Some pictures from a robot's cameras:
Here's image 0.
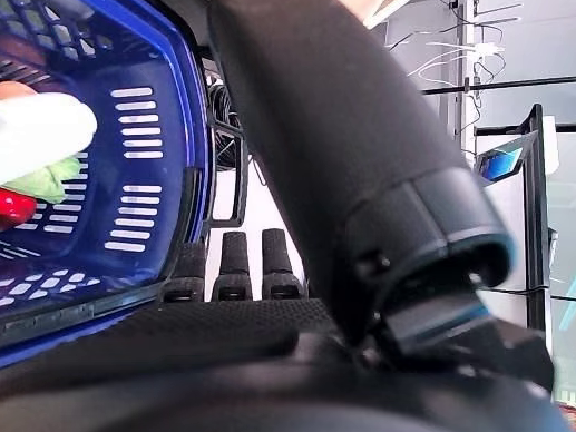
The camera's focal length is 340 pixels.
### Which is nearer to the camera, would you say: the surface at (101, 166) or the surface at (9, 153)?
the surface at (9, 153)

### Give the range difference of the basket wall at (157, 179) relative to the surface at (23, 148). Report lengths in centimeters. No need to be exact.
~8 cm

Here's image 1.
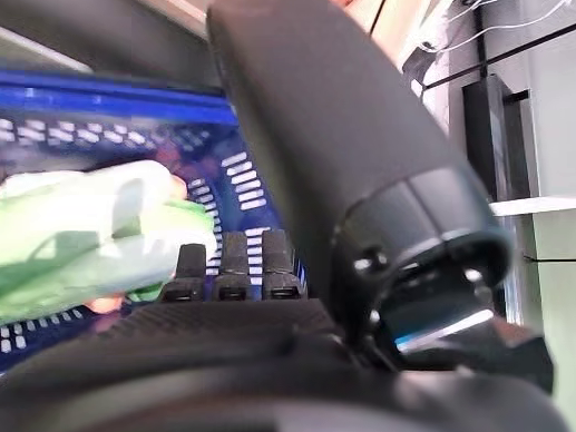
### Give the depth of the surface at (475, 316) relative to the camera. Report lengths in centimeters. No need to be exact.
~5 cm

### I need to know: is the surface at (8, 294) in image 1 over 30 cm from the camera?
yes

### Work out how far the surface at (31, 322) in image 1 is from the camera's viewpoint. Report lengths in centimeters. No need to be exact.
~42 cm

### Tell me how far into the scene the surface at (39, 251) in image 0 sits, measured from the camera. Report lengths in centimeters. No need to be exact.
~39 cm

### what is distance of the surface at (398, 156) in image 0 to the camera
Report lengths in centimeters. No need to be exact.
~6 cm

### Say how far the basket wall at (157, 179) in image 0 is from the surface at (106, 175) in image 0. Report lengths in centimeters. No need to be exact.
~7 cm

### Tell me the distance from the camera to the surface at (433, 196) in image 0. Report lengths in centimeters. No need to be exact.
~5 cm

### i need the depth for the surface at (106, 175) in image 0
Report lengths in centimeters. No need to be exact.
~40 cm

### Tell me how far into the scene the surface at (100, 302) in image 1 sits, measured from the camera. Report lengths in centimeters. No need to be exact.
~46 cm

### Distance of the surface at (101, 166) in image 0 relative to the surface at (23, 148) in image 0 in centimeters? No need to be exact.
~10 cm

